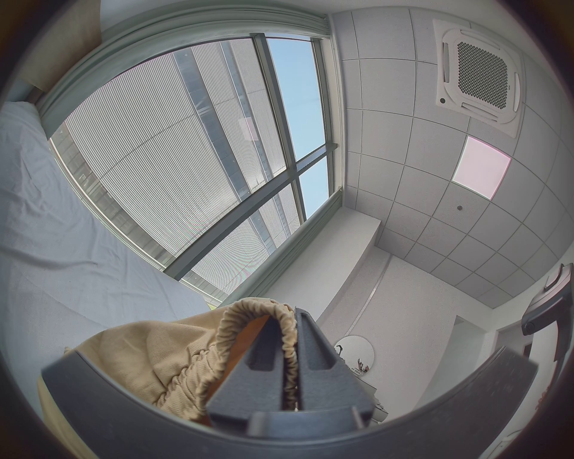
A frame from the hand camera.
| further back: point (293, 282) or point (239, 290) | point (293, 282) |
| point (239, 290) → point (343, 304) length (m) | 1.8 |
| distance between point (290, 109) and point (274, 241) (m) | 1.6 |
